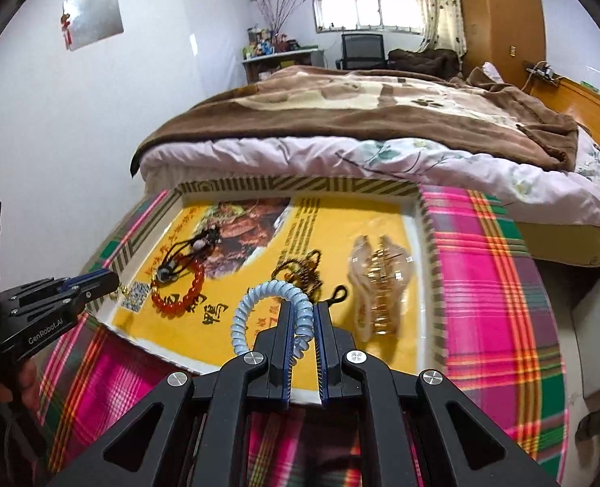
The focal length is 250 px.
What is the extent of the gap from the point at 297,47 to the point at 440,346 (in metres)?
2.820

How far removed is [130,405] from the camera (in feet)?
0.470

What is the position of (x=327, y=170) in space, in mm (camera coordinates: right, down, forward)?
(62, -165, 537)

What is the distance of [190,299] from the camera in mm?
211

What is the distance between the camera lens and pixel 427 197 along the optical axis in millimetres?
284

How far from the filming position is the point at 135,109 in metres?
1.107

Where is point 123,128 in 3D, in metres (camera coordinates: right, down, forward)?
(-1.046, -0.683, 1.067)

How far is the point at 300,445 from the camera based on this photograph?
4.87 inches

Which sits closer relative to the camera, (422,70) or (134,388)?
(134,388)

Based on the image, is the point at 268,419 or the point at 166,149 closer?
the point at 268,419

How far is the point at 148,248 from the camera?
0.922 ft

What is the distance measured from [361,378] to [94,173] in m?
1.512

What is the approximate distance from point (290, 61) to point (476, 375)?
2711 mm

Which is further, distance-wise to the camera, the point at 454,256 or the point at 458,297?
the point at 454,256

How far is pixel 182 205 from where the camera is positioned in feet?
1.114

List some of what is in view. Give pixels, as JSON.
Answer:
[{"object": "pale blue spiral hair tie", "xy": [263, 303]}]

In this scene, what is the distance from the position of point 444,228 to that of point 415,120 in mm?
560

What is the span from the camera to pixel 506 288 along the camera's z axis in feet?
0.572
